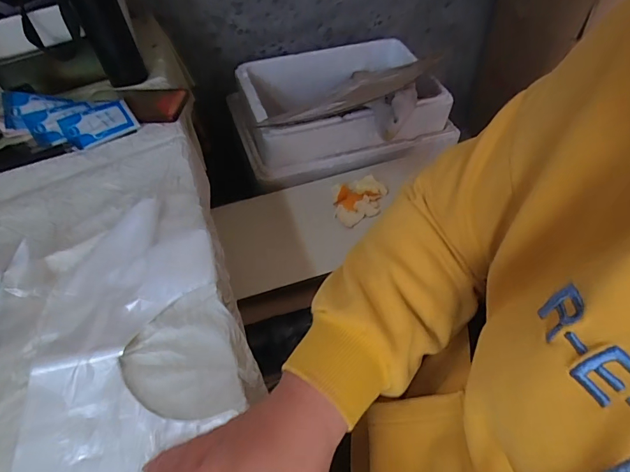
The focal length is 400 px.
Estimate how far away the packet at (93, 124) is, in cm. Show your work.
Edges: (64, 136), (131, 112)
Physical size ~ 10.3 cm
Apparent size = sqrt((131 - 64)**2 + (136 - 112)**2) = 71 px
Depth = focal length * physical size / apparent size = 400 * 10.3 / 71 = 58.0 cm
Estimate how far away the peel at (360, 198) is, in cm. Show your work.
Edges: (335, 215), (386, 188)
Physical size ~ 11.4 cm
Apparent size = sqrt((386 - 335)**2 + (215 - 188)**2) = 58 px
Depth = focal length * physical size / apparent size = 400 * 11.4 / 58 = 78.6 cm
